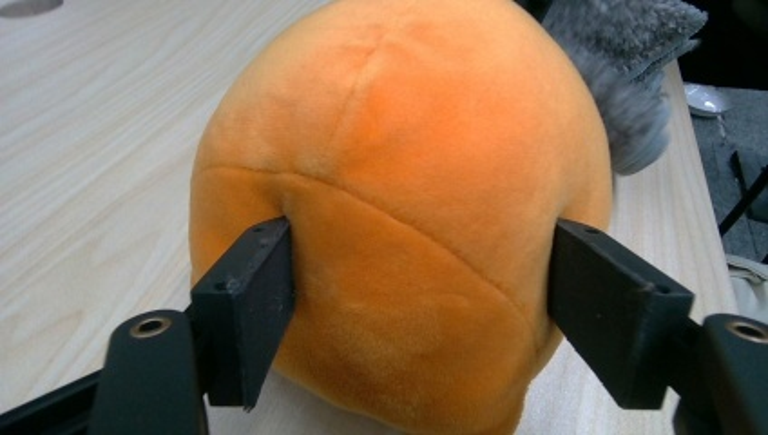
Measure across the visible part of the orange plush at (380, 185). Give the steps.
True size ≈ 8.5 cm
Endpoints: (213, 117), (550, 254)
Size in pixels = √((550 − 213)² + (254 − 117)²) = 364 px
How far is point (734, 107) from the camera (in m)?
1.43
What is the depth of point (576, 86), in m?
0.10
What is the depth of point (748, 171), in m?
1.20
